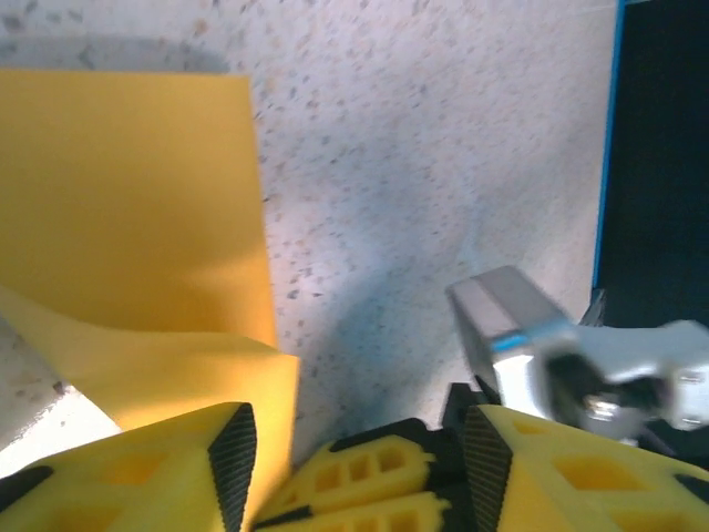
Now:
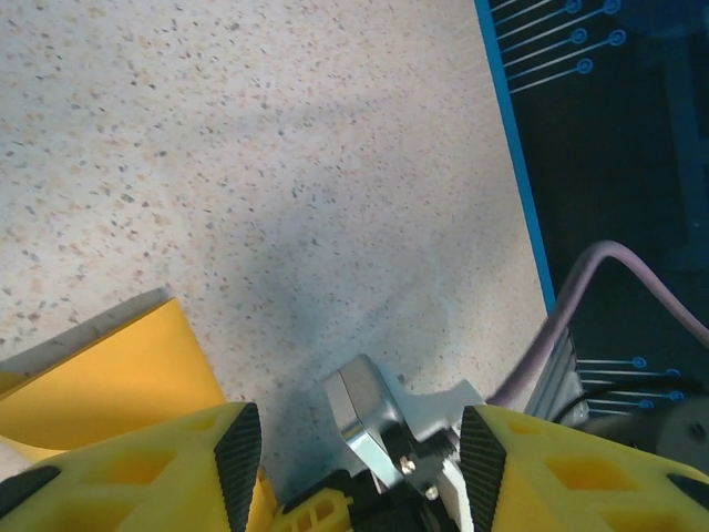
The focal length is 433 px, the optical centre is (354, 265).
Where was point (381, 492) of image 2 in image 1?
hidden
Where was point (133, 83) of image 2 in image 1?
out of view
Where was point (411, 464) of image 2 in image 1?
[608, 408]
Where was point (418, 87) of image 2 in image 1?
out of view
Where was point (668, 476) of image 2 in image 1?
on the gripper
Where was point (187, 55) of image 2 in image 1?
out of view
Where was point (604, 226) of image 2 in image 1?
[685, 187]
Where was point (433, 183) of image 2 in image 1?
[545, 75]
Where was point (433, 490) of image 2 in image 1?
hidden
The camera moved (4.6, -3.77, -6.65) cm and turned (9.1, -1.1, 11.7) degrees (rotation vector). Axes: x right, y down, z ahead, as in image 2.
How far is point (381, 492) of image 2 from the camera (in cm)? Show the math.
Match in image 1: hidden, so can't triangulate
Depth by eye ≈ 20.6 cm
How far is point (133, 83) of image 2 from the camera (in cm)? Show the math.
Match in image 1: out of view, so can't triangulate
Depth by eye ≈ 19.1 cm
